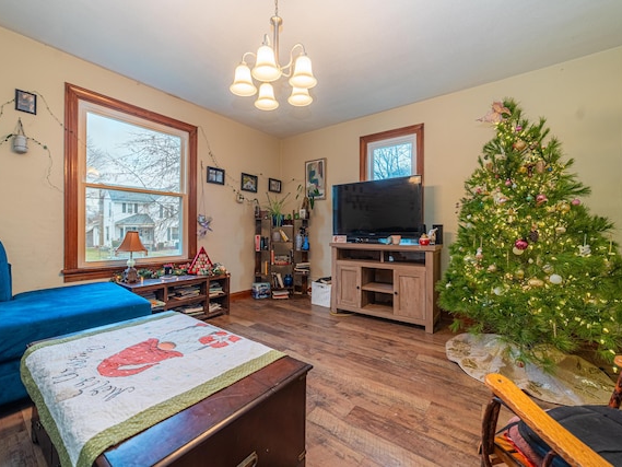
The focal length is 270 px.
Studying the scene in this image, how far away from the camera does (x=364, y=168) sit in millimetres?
3752

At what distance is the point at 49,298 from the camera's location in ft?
6.44

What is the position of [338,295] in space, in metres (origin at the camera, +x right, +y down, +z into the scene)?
(0.32, 0.75, 3.29)

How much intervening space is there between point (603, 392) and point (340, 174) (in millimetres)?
3190

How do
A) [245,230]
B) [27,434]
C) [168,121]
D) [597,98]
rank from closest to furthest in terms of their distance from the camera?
[27,434] < [597,98] < [168,121] < [245,230]

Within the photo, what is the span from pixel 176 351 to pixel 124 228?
7.48ft

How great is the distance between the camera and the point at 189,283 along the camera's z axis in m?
2.92

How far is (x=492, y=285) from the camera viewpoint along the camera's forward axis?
6.62 feet

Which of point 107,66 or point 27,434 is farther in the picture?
point 107,66

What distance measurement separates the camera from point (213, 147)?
3590 mm

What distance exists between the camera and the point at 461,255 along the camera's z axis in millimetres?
2207

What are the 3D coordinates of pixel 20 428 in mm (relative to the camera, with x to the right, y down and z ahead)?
(-1483, 991, 1348)

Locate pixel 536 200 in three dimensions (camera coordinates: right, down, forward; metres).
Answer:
(1.53, -0.22, 1.91)

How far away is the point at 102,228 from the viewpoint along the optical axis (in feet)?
8.73

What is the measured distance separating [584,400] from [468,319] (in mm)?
1292

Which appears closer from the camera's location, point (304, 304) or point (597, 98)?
point (597, 98)

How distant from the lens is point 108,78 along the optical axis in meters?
2.65

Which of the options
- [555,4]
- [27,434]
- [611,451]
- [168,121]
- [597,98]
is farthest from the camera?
[168,121]

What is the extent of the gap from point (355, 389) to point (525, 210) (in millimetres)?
1674

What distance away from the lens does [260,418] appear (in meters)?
0.85

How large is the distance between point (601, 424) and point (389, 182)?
2579 millimetres

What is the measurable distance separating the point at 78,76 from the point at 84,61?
6.3 inches
